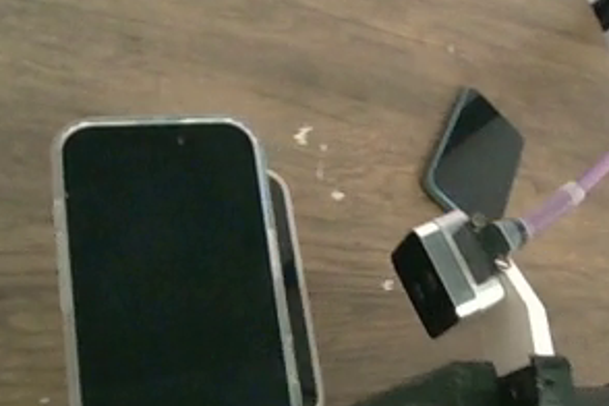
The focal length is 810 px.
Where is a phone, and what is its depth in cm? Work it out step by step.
Location: (172, 297)
Endpoints: (67, 336), (286, 318)
Apparent span = sqrt((286 - 67)**2 + (336 - 318)**2) = 220 px
Real span ~ 7.3 cm
Depth = focal length * real span / apparent span = 810 * 7.3 / 220 = 26.9 cm
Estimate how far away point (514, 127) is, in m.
0.697
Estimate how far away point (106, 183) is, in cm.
28.7
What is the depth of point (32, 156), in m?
0.394
